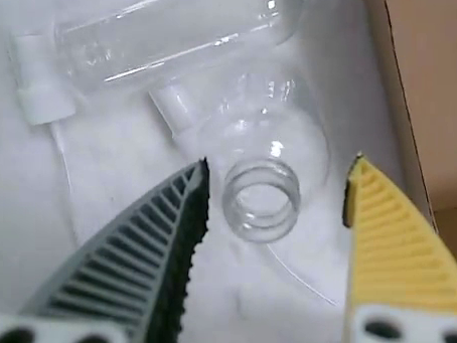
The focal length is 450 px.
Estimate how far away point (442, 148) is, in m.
0.224
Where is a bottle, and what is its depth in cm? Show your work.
Location: (257, 128)
Edges: (218, 71), (296, 217)
Size in the image = √((296 − 218)² + (217 − 71)²) = 166 px
Actual size ≈ 8.6 cm
Depth = focal length × actual size / size in the image = 450 × 8.6 / 166 = 23.3 cm
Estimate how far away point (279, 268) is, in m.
0.246
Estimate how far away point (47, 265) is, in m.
0.250
